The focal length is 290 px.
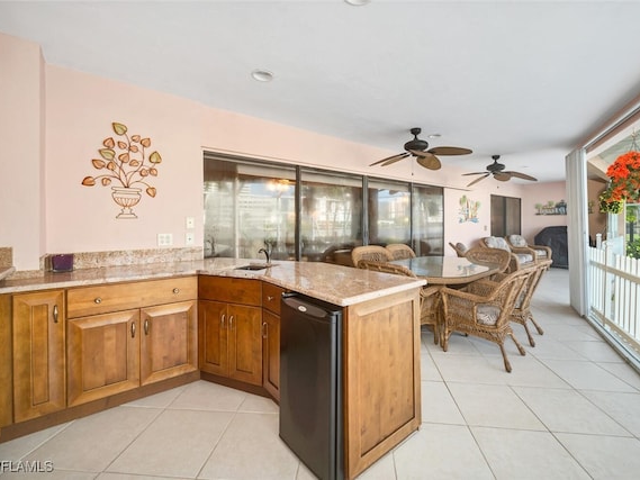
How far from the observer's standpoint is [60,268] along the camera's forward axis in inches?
87.1

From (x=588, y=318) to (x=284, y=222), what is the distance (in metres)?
4.12

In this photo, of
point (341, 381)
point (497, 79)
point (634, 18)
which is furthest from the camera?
point (497, 79)

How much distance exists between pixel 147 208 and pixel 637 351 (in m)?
4.59

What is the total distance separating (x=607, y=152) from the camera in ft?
15.4

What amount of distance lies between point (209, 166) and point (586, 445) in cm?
361

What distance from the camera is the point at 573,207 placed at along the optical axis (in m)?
3.85

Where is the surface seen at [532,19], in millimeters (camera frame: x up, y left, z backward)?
(1290, -1248, -1629)

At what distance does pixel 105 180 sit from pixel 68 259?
0.68 m

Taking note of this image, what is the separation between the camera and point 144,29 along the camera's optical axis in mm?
1864

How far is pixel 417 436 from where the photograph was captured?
167 cm

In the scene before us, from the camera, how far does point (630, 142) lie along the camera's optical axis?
396cm

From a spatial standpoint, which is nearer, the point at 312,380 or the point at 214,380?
the point at 312,380

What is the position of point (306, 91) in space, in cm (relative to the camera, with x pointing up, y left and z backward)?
(134, 11, -262)

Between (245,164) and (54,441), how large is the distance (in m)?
2.66

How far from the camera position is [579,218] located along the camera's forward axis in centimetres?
375

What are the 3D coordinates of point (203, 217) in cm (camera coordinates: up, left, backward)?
(23, 117, -300)

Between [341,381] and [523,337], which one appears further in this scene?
[523,337]

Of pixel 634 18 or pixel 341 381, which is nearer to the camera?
pixel 341 381

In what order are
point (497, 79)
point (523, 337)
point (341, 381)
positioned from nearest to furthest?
1. point (341, 381)
2. point (497, 79)
3. point (523, 337)

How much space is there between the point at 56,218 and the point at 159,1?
5.71 feet

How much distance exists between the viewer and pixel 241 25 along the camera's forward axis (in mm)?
1778

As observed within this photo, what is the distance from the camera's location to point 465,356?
8.83 feet
